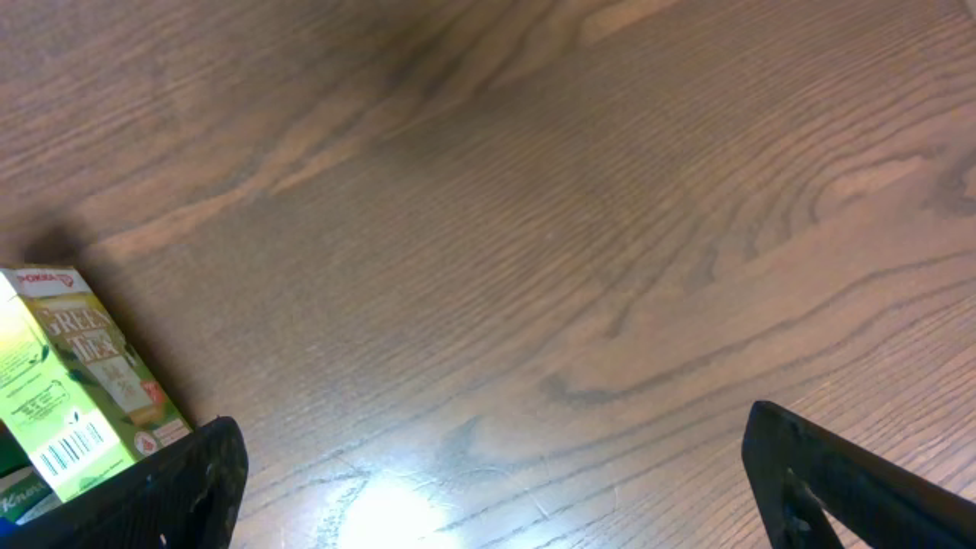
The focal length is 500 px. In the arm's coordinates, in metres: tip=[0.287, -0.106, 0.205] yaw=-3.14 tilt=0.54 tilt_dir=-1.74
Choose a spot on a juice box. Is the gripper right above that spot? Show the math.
Juice box: pixel (89, 414)
Where the gripper would land: (450, 363)
Error right in the picture ~ -0.175 m
Error up in the picture ~ -0.021 m
Picture right, in the arm's axes = (cos(yaw), sin(yaw)) = (cos(-3.14), sin(-3.14)) = (-1.000, -0.002)
Picture up, in the arm's axes = (-sin(yaw), cos(yaw)) = (0.002, -1.000)
Move = error right * picture right + error up * picture up = -0.175 * (-1.000, -0.002) + (-0.021) * (0.002, -1.000) = (0.175, 0.021) m
New position = tip + move = (0.287, -0.106) + (0.175, 0.021) = (0.462, -0.085) m
Distance to move = sqrt(0.175**2 + 0.021**2) = 0.176 m
Lined up (within 0.02 m)? 0.176 >= 0.02, so no
